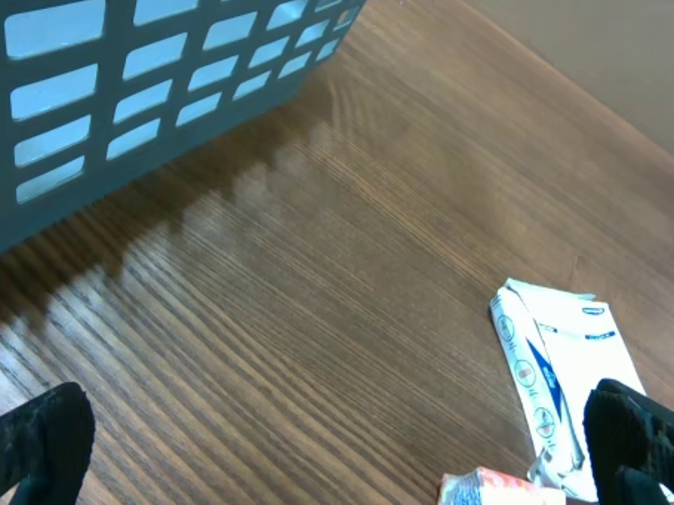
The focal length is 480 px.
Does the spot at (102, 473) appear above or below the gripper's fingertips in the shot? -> below
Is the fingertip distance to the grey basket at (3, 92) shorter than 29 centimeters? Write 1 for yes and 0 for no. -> 1
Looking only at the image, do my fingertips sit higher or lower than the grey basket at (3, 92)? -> lower
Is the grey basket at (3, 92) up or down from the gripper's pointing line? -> up
